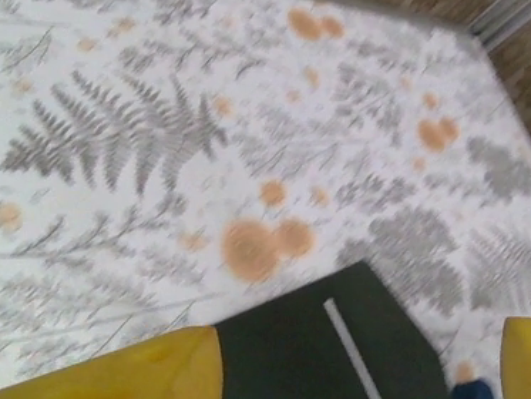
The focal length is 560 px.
Question: Suppose a toss meant for the small blue cap at (474, 396) hit the envelope instead. Did it go wide to the right or left of the target, as seen by the camera?
Answer: left

Question: Horizontally speaking, is the small blue cap at (474, 396) between the envelope and the right edge of the image?
Answer: yes

